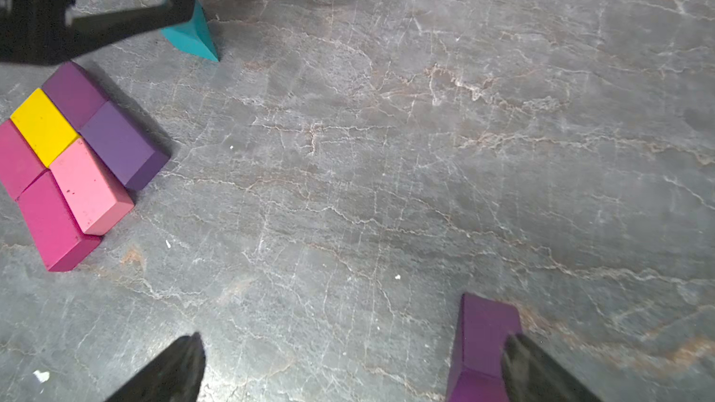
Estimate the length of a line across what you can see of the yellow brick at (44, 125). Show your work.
Actual size ≈ 3.1 cm
Endpoints: (26, 140), (60, 113)
Size in the image = √((60 − 26)² + (140 − 113)²) = 43 px
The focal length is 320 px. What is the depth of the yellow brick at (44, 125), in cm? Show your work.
Depth = focal length × actual size ÷ size in the image = 320 × 3.1 ÷ 43 = 23.1 cm
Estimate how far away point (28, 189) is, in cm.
22.1
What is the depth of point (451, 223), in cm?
18.8
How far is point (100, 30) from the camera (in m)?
0.145
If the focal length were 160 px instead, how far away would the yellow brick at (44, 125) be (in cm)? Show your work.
Depth = focal length × actual size ÷ size in the image = 160 × 3.1 ÷ 43 = 11.5 cm
